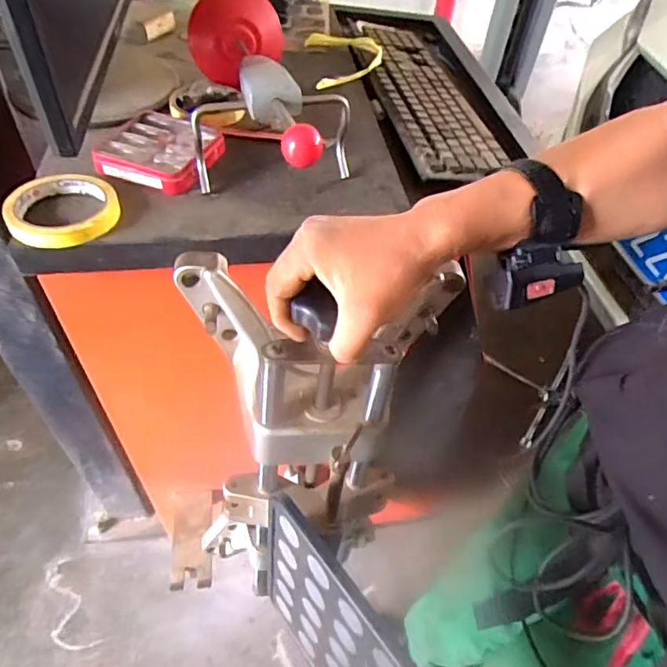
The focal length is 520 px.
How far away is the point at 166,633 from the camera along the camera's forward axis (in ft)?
3.63

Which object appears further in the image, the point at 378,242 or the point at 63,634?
the point at 63,634

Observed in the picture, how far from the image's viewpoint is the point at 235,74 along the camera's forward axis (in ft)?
2.09

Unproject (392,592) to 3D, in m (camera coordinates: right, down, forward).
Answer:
(0.138, 0.603, 1.217)

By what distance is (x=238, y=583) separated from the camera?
1.14 m

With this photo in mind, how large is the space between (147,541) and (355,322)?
43.91 inches

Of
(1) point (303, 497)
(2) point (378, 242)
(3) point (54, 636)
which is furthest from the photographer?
(3) point (54, 636)

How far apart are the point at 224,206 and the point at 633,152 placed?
355mm

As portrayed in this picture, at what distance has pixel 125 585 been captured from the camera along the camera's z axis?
1.17 metres

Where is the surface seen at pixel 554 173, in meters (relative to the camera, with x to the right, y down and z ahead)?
(0.151, -0.110, 0.357)

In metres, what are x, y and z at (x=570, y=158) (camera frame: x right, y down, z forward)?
(0.162, -0.120, 0.358)

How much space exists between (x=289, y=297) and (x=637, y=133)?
0.25 meters

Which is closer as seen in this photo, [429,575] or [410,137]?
[410,137]

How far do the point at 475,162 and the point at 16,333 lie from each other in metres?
0.67

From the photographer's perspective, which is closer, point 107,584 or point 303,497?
point 303,497

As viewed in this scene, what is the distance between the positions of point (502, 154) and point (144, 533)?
1129mm

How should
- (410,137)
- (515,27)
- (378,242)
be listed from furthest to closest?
(515,27) > (410,137) > (378,242)

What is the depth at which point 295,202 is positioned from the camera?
21.00 inches

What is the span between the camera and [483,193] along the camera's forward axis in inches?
13.88

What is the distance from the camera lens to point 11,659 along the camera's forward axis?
1.07 m

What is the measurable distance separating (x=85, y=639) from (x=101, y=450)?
1.414ft

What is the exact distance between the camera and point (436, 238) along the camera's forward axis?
341 millimetres

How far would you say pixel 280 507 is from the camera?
42.5 centimetres
